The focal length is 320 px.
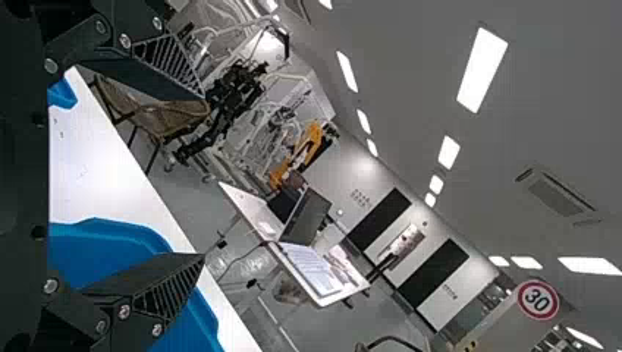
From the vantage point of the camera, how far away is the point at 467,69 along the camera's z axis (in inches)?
117.76

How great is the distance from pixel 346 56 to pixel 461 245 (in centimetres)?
581.1

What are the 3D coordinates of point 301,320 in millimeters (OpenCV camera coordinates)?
(-124, 1247, 2710)

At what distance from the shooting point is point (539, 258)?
553.2 centimetres

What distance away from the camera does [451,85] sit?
141.25 inches

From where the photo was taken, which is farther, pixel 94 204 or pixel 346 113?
pixel 346 113

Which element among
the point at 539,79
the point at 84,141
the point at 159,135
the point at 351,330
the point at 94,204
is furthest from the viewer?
the point at 351,330

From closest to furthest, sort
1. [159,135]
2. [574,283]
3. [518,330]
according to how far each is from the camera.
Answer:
[159,135] < [574,283] < [518,330]

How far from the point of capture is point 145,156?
2.76 meters

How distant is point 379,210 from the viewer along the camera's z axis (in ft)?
27.55

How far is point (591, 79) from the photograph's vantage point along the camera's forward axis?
2159 millimetres

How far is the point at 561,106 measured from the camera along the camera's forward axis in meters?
2.55

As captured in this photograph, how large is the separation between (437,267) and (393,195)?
2.14 metres

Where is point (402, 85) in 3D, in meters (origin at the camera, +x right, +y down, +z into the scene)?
(1.232, -1.263, 4.524)

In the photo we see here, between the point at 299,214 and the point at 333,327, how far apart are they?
2.43 metres

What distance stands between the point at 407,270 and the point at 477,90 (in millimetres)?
6081

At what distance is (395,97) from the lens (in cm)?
499.6

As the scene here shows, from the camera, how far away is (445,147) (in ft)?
16.26

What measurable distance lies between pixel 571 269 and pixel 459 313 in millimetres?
3887

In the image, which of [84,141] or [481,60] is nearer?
[84,141]

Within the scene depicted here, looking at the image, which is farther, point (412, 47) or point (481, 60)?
point (412, 47)

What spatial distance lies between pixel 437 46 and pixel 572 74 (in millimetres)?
1265

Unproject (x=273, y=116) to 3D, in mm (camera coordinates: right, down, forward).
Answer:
(-608, -830, 4571)
